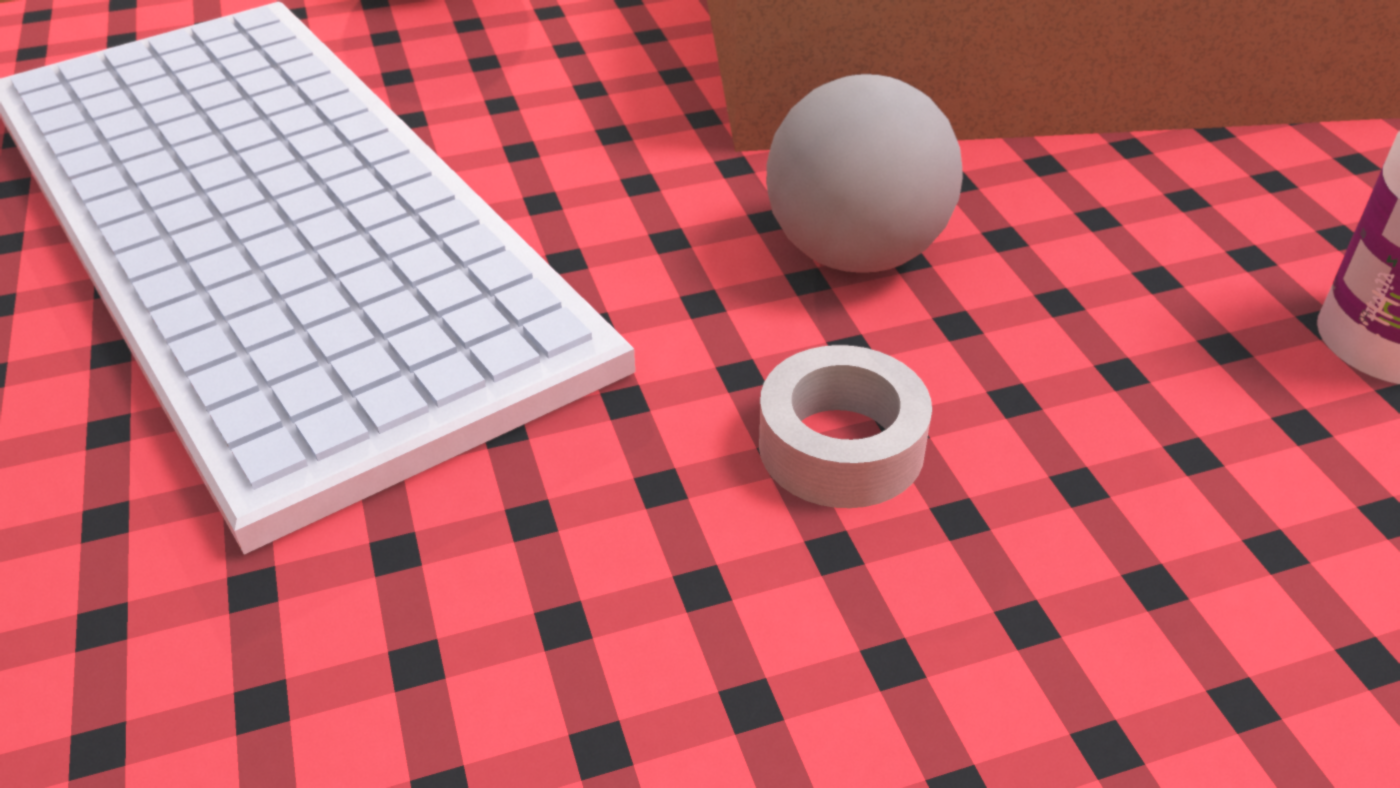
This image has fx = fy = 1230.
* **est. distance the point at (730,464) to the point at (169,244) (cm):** 22
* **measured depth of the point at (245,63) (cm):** 52
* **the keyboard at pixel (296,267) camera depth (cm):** 41
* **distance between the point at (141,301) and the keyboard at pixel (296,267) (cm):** 5
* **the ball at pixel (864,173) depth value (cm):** 39
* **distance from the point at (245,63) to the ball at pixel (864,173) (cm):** 28
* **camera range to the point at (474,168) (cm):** 49
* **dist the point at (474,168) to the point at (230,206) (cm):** 9
